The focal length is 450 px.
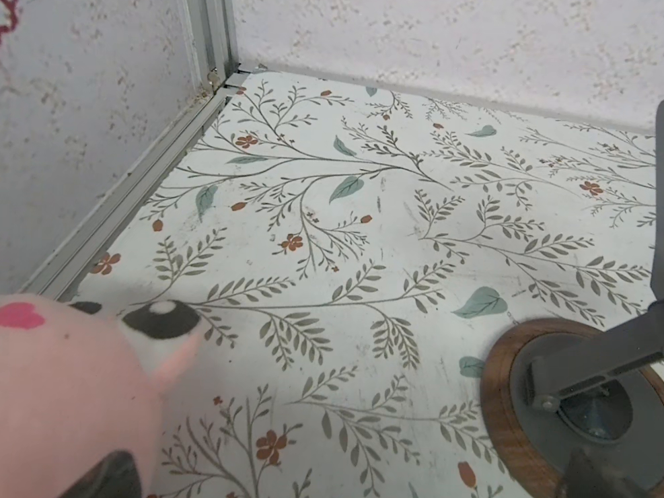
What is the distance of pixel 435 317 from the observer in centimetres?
24.8

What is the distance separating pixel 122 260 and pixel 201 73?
0.248 m

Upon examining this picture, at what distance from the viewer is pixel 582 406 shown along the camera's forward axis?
200mm

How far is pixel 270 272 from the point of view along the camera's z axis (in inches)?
10.55

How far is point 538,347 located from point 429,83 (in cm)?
29.5

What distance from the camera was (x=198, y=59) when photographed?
1.464 feet

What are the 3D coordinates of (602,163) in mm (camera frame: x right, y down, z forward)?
(213, -63, 339)

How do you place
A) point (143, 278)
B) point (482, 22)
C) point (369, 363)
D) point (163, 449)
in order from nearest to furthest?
point (163, 449) → point (369, 363) → point (143, 278) → point (482, 22)

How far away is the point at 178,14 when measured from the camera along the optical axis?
16.17 inches

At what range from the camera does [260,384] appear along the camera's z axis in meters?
0.224

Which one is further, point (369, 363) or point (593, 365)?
point (369, 363)

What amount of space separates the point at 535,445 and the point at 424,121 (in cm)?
25.3

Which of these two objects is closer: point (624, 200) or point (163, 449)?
point (163, 449)

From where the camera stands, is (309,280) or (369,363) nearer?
(369,363)

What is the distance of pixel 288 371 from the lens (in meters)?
0.228

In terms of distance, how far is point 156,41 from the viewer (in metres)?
0.391

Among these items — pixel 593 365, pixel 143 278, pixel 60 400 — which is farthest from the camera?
pixel 143 278

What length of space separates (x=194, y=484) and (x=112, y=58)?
343mm

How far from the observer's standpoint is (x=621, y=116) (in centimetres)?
40.7

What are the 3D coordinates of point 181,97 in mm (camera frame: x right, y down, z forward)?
(-144, -138, 439)

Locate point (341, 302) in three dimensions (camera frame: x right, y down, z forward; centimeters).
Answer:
(0.5, 2.7, 25.4)

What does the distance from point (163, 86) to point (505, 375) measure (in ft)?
1.183

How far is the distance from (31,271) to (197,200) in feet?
0.392
